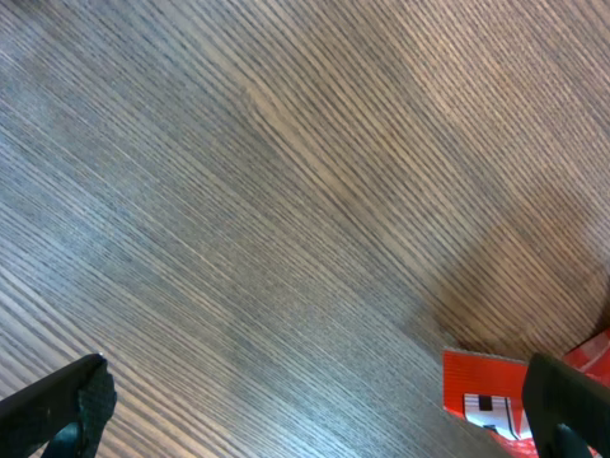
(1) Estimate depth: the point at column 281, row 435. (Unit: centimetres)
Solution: Approx. 21.0 centimetres.
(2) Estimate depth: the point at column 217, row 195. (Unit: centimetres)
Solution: Approx. 17.4 centimetres.
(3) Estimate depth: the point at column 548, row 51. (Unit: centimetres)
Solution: Approx. 15.7 centimetres.
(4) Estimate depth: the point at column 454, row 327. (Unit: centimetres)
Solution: Approx. 19.2 centimetres.
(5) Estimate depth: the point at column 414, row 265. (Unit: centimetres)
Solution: Approx. 18.3 centimetres.
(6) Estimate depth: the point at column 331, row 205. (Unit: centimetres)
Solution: Approx. 17.5 centimetres.
